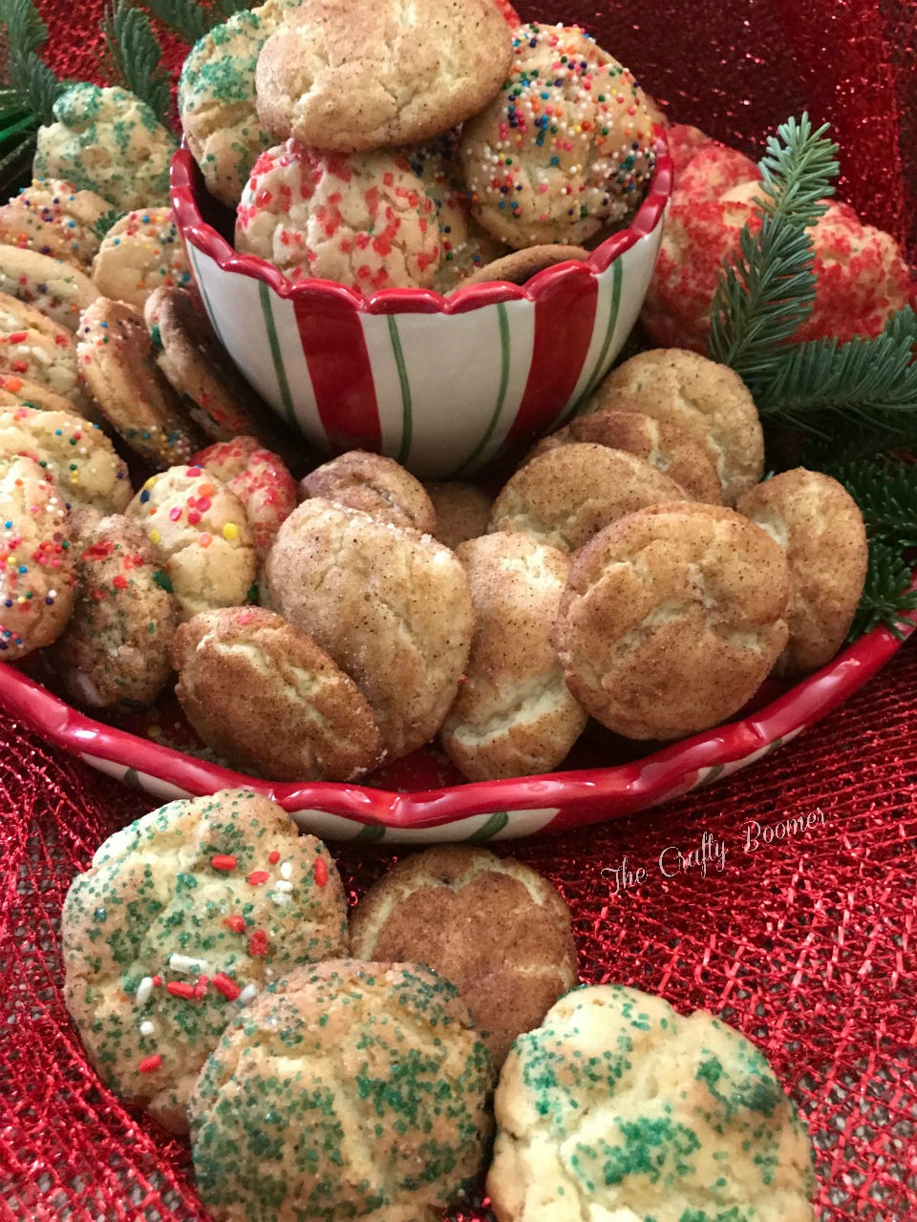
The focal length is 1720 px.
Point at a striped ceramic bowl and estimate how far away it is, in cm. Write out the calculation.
Location: (420, 343)
Edge pixels: (219, 335), (619, 346)
Span in the image = sqrt((619 - 219)**2 + (346 - 335)**2) = 400 px
Real span ~ 12.8 cm
Distance from the camera = focal length * real span / span in the image = 1720 * 12.8 / 400 = 55.0 cm
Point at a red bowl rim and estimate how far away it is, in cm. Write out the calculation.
Location: (409, 296)
Edge pixels: (196, 248), (658, 222)
Span in the image = sqrt((658 - 196)**2 + (248 - 222)**2) = 463 px
Real span ~ 14.3 cm
Distance from the camera = focal length * real span / span in the image = 1720 * 14.3 / 463 = 53.1 cm
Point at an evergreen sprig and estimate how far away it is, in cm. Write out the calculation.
Location: (773, 252)
Edge pixels: (738, 371), (807, 115)
Span in the image = sqrt((807 - 738)**2 + (371 - 115)**2) = 265 px
Real span ~ 9.0 cm
Distance from the camera = focal length * real span / span in the image = 1720 * 9.0 / 265 = 58.4 cm
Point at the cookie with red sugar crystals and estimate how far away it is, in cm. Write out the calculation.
Location: (339, 218)
Edge pixels: (244, 196), (439, 242)
Span in the image = sqrt((439 - 244)**2 + (242 - 196)**2) = 200 px
Real span ~ 6.2 cm
Distance from the camera = focal length * real span / span in the image = 1720 * 6.2 / 200 = 53.3 cm
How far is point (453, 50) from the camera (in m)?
0.520
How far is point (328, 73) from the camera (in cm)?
51.0
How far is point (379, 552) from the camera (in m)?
0.505
